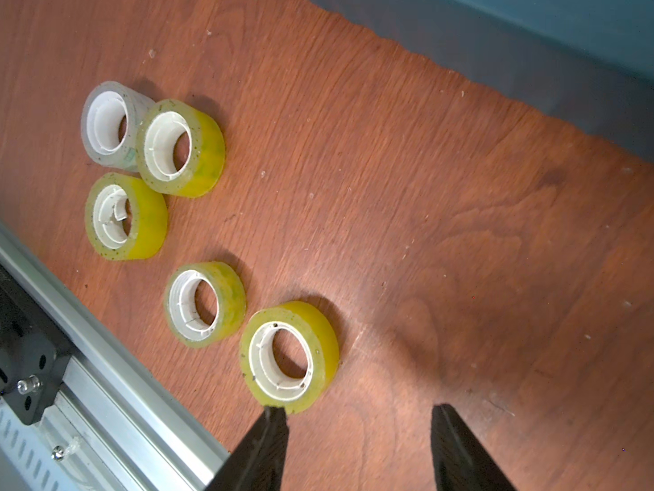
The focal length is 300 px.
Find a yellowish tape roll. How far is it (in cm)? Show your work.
Pixel: (117, 188)
Endpoints: (84, 216), (167, 216)
Size in the image = 167 - 84 = 83 px
Real size ≈ 5.0 cm
Distance = focal length × real size / size in the image = 300 × 5.0 / 83 = 18.1 cm
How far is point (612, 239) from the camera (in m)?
0.118
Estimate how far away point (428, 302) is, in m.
0.140
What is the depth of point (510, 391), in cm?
13.0
